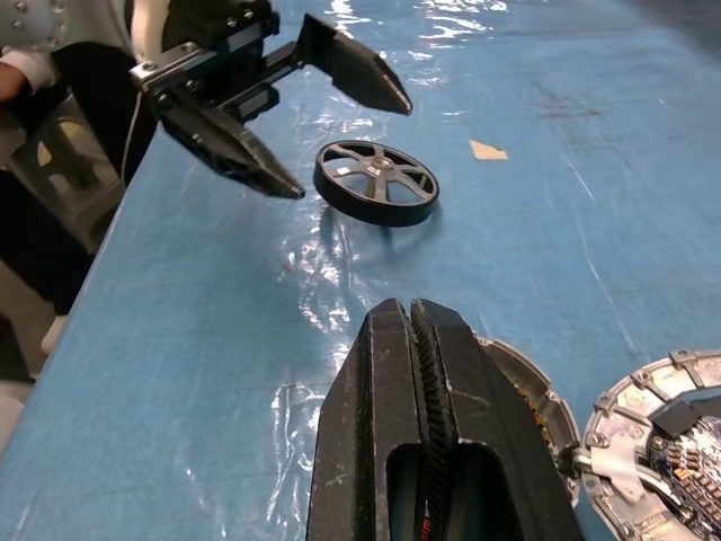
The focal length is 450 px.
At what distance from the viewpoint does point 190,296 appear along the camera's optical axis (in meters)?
0.256

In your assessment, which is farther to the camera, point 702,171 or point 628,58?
point 628,58

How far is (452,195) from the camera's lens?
1.032 ft

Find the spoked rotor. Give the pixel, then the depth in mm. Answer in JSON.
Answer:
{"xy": [376, 183], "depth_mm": 270}

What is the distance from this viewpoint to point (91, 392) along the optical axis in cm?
21.8

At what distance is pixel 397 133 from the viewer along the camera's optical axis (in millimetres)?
372

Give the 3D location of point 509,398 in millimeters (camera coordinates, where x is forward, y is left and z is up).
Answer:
(68, -23, -19)

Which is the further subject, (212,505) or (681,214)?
(681,214)

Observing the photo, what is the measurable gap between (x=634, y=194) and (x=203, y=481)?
1.069 ft

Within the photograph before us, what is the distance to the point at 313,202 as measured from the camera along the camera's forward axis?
12.16 inches

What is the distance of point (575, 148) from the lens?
0.355 metres

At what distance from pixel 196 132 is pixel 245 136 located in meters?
0.021

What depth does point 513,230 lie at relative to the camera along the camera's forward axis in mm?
288

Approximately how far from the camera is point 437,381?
0.070m

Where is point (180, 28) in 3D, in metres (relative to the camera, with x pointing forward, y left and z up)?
(0.190, 0.076, 0.107)

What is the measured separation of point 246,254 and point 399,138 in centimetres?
17.1

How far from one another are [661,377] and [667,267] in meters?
0.127

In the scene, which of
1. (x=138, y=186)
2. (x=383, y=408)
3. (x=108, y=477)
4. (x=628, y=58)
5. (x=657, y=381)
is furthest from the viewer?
(x=628, y=58)
